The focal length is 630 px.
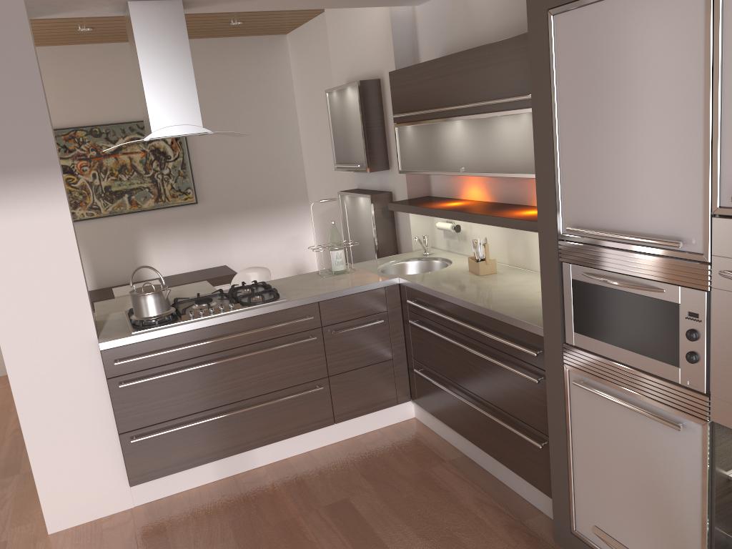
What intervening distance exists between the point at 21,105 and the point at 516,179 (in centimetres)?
238

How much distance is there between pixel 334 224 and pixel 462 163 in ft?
2.98

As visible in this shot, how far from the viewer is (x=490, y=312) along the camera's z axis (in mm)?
2793

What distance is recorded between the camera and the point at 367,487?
3174 millimetres

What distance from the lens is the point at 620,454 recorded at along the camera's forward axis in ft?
7.13

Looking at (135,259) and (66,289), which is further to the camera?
(135,259)

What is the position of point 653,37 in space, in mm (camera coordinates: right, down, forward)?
(788, -651, 1740)

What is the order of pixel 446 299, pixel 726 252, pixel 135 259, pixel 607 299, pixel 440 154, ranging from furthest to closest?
pixel 135 259 > pixel 440 154 > pixel 446 299 > pixel 607 299 > pixel 726 252

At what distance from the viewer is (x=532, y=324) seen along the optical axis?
2533mm

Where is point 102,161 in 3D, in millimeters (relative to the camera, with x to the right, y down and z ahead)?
(-2320, -998, 5584)

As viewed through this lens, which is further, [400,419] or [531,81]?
[400,419]

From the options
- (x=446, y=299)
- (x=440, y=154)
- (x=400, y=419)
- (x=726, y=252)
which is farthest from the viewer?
(x=400, y=419)

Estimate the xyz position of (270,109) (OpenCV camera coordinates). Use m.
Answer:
(-0.92, -1.60, 6.14)

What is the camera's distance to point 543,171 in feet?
7.35

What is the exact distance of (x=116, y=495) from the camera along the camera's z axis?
3187 millimetres

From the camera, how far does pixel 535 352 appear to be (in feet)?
8.24

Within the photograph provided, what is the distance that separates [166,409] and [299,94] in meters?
3.81

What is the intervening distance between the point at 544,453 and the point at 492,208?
130 cm

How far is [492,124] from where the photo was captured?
115 inches

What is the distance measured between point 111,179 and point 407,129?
125 inches

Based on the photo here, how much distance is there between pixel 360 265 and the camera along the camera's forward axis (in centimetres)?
400

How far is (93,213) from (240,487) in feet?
11.0

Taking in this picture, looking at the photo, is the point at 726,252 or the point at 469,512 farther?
the point at 469,512
